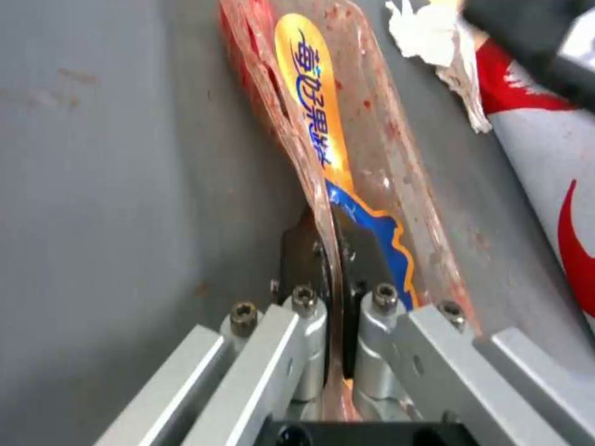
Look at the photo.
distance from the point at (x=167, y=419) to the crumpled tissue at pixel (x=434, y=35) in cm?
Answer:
31.6 centimeters
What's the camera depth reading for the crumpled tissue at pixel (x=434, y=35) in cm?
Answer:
28.5 centimeters
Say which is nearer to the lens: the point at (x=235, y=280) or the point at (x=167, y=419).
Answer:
the point at (x=167, y=419)
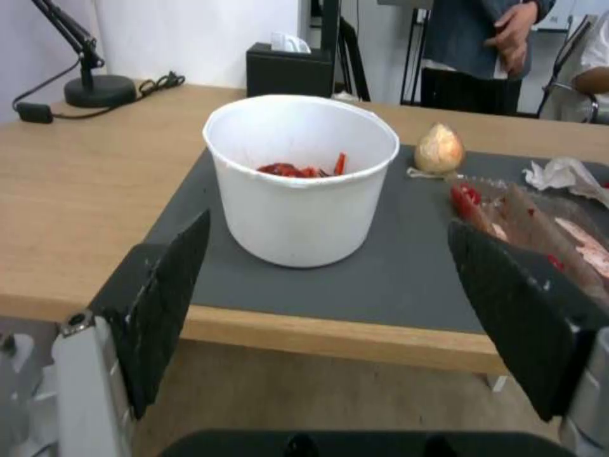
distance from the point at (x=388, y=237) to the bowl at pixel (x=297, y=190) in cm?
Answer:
16.3 centimeters
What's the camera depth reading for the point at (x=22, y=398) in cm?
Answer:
6.7 centimeters
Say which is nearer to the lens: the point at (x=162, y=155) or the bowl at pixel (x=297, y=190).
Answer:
the bowl at pixel (x=297, y=190)
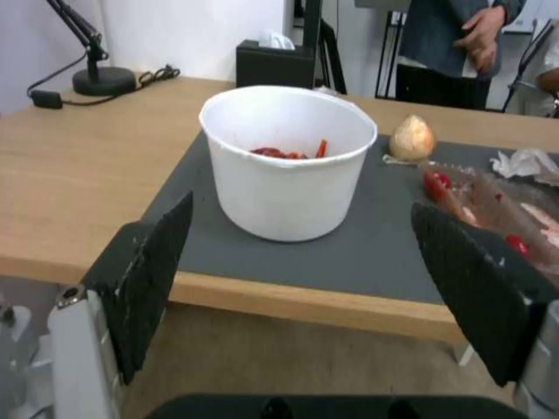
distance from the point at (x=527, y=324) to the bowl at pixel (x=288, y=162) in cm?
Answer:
22.0 centimeters
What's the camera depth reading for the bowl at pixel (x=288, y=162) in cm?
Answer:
27.6 centimeters
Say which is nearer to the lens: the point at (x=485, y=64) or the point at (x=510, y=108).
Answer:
the point at (x=485, y=64)
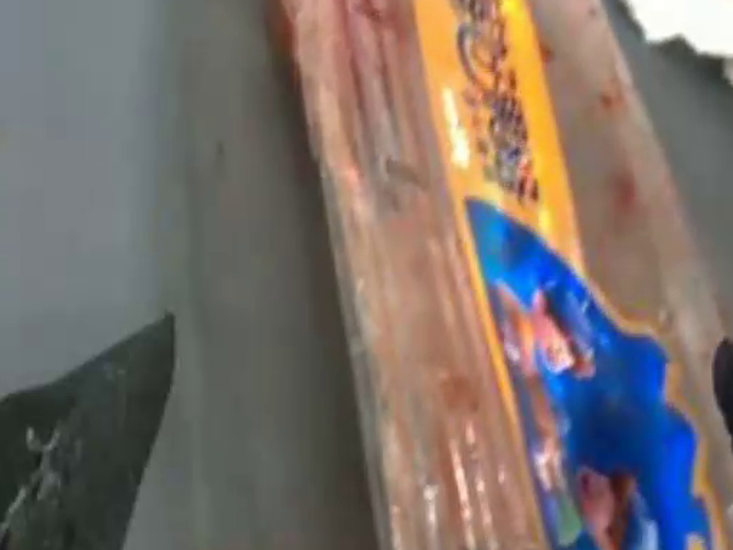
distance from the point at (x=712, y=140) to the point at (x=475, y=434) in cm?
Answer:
22.9 centimeters
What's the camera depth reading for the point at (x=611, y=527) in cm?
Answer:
11.4 centimeters
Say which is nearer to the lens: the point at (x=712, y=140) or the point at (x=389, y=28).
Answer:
the point at (x=389, y=28)
